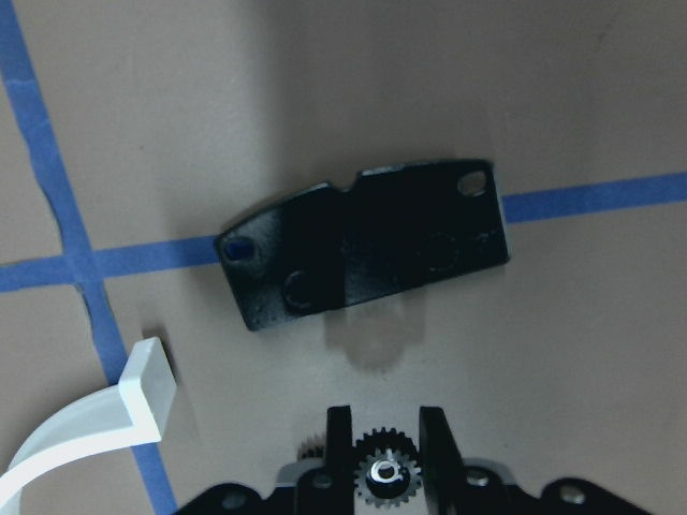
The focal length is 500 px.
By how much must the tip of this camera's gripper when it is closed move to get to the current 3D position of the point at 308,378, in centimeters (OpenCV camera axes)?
(-2.6, -1.4, 2.3)

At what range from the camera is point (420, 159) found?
15.7 centimetres

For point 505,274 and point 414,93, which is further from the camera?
point 505,274

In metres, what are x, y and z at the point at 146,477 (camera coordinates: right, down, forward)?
(-0.079, 0.087, 0.197)

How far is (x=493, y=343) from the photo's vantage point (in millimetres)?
182

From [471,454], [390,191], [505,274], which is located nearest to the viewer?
[390,191]

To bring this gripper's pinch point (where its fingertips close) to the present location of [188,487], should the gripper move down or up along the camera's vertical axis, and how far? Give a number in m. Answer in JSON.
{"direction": "down", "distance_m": 0.034}

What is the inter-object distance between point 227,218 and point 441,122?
7.4 centimetres

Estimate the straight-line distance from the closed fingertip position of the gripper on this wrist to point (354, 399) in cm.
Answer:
3.0

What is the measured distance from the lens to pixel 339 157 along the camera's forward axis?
6.12 inches

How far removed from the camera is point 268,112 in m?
0.150

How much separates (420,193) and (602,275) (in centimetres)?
7.6

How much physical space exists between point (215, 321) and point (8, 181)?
0.253ft

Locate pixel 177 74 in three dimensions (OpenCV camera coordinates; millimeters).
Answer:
(-49, -54, 145)

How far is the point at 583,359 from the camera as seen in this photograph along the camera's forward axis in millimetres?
187

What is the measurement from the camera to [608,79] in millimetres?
151

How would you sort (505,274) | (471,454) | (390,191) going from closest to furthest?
1. (390,191)
2. (505,274)
3. (471,454)

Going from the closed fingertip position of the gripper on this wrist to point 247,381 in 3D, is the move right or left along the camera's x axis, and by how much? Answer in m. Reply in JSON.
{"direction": "left", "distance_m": 0.049}

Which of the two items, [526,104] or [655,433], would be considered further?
[655,433]

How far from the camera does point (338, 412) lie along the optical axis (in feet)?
0.504

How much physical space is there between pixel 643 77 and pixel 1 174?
0.199 m

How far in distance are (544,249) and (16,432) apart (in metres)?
0.204

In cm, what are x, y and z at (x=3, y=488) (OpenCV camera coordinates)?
(-11.4, 7.6, 16.4)

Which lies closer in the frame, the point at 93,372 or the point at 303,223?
the point at 303,223

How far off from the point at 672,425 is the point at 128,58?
0.780 feet

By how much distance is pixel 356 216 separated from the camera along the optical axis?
151mm

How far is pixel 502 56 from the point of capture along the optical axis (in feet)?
0.484
